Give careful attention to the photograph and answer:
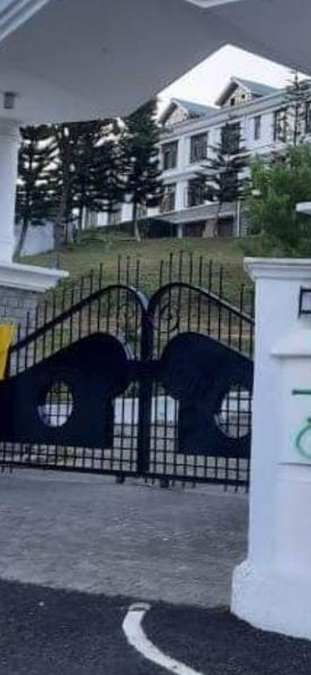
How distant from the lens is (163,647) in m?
5.80

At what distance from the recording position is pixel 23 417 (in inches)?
412

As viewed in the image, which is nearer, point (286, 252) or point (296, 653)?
point (296, 653)

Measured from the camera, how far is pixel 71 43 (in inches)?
429

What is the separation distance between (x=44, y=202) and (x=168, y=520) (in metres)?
9.80

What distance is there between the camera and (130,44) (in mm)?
11030

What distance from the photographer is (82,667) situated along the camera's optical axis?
5.61 metres

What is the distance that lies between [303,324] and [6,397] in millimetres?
5425

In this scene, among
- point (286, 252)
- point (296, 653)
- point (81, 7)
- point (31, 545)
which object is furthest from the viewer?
point (286, 252)

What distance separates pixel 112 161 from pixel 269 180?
5.07 metres

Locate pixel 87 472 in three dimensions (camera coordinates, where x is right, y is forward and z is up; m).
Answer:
(-0.65, 9.63, -1.29)

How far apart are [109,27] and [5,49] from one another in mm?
1209

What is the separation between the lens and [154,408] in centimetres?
924

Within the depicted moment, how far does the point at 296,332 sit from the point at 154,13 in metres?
5.28

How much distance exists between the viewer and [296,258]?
6056mm

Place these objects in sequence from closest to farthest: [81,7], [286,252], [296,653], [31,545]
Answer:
1. [296,653]
2. [31,545]
3. [81,7]
4. [286,252]

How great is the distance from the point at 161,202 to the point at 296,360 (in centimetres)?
776

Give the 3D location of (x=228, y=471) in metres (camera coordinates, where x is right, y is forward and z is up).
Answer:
(0.65, 8.67, -1.17)

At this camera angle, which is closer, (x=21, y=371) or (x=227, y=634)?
(x=227, y=634)

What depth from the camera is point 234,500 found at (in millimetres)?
10732

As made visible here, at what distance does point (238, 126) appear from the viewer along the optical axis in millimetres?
12478

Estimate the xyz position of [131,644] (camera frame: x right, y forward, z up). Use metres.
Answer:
(-0.13, 5.88, -1.77)

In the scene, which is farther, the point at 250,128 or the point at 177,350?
the point at 250,128
